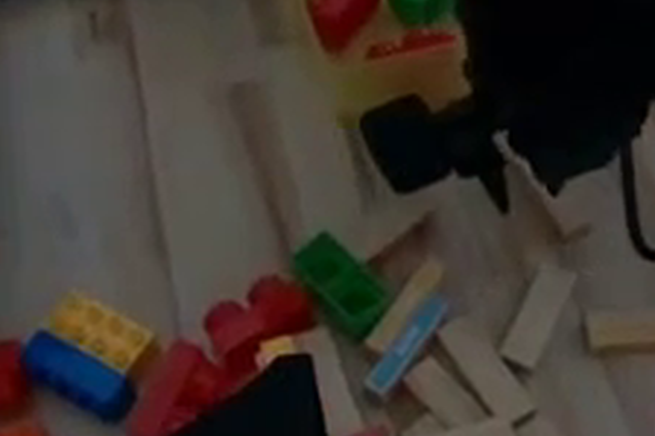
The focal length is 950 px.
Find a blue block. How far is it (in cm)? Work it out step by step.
Pixel: (59, 364)
Endpoints: (25, 346), (131, 408)
Size in pixels = sqrt((131 - 25)**2 + (408 - 346)**2) = 123 px
Physical size ~ 7.3 cm
Depth = focal length * physical size / size in pixels = 950 * 7.3 / 123 = 56.4 cm
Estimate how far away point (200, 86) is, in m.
0.715
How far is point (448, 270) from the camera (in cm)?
64.3
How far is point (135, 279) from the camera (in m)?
0.627
